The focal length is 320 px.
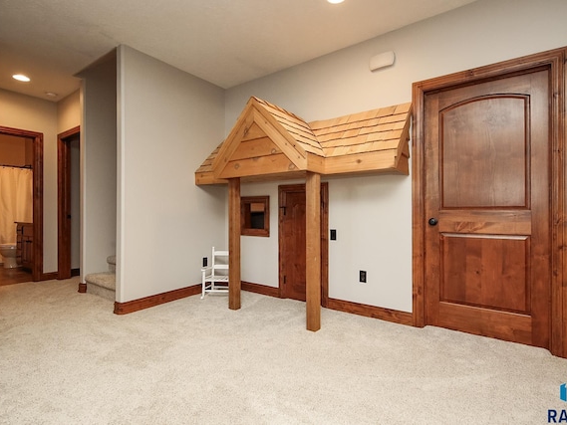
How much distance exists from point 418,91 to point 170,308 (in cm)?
354

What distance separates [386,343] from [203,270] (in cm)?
245

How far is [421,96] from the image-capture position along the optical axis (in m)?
3.16

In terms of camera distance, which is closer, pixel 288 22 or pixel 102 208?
pixel 288 22

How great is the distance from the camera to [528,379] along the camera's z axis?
2197 millimetres

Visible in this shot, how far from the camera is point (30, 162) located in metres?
6.92

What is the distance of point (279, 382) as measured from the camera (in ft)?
6.95

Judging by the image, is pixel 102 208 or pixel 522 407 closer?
pixel 522 407

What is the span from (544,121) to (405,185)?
117 centimetres

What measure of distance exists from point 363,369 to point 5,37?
4.73 meters

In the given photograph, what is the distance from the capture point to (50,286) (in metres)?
4.70

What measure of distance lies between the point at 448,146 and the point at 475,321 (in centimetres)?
163

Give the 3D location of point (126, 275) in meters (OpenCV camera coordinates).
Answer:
(-1.75, 0.70, 3.50)

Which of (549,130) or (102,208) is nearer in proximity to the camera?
(549,130)

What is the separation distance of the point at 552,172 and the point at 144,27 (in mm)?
3873

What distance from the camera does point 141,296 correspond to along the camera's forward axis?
3.65m

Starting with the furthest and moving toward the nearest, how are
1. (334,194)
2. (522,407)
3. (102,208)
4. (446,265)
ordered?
(102,208), (334,194), (446,265), (522,407)

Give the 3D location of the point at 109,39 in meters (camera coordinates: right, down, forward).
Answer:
(-1.87, -1.86, 3.38)

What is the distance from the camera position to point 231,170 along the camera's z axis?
3.44m

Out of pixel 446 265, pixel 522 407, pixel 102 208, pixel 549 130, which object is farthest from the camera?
pixel 102 208

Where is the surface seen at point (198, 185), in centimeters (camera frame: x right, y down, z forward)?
(-118, -37, 440)

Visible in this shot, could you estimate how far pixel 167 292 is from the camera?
3957mm

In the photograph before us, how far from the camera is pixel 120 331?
295 cm
